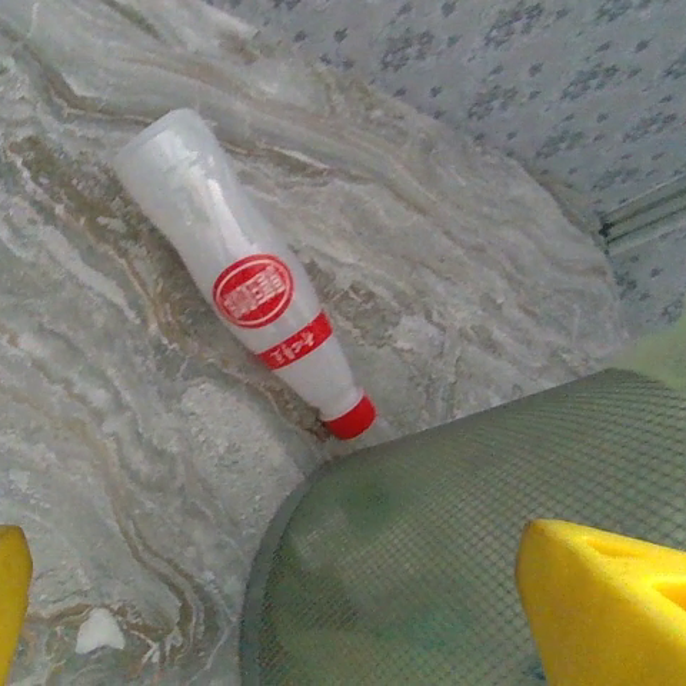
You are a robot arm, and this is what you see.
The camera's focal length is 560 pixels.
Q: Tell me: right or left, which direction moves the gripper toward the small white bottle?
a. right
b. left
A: b
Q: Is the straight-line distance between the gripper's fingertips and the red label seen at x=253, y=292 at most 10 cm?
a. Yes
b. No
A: b
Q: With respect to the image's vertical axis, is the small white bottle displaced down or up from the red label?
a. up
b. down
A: a
